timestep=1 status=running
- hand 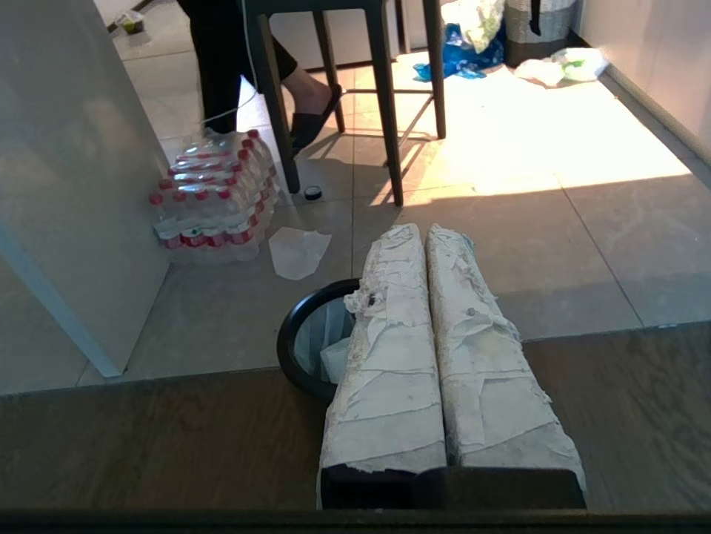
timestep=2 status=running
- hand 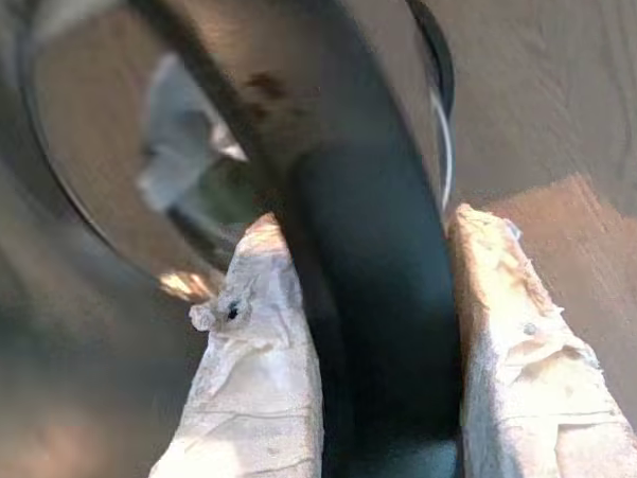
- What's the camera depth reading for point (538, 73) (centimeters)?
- approx. 67.9 centimetres
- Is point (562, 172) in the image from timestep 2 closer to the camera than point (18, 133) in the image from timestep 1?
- yes
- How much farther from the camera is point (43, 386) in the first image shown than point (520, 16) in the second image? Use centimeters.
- 42.8 centimetres
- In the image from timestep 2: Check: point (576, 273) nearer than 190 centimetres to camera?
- yes
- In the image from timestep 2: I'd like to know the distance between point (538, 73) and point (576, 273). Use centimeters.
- approx. 22.0 centimetres
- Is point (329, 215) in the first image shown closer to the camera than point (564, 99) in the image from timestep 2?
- no
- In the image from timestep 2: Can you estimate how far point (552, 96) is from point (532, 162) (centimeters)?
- approx. 6.8 centimetres
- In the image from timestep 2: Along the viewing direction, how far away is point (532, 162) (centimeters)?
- approx. 70.9 centimetres
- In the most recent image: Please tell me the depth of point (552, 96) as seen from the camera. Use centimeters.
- approx. 68.5 centimetres
